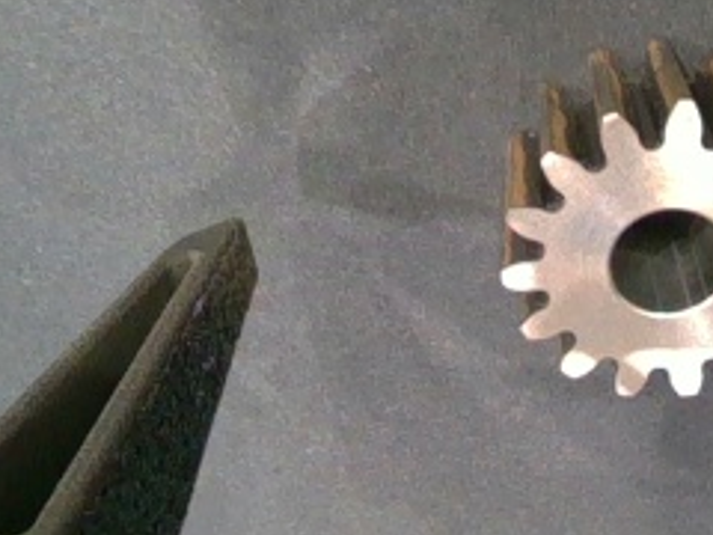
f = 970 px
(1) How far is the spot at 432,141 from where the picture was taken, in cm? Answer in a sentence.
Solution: The depth of the spot at 432,141 is 13.9 centimeters.
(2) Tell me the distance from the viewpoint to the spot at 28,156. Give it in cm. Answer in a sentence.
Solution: The range from the camera to the spot at 28,156 is 15.0 centimeters.
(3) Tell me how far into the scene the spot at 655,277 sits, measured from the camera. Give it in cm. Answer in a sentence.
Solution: Relative to the camera, the spot at 655,277 sits at a depth of 12.3 centimeters.
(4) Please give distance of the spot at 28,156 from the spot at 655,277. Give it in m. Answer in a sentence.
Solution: In the real scene, the spot at 28,156 and the spot at 655,277 are separated by 0.091 meters, point to point.
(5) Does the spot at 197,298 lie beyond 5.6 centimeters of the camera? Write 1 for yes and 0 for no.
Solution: 1
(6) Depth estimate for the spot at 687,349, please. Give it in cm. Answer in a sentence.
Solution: The camera sees the spot at 687,349 at a depth of 12.2 centimeters.
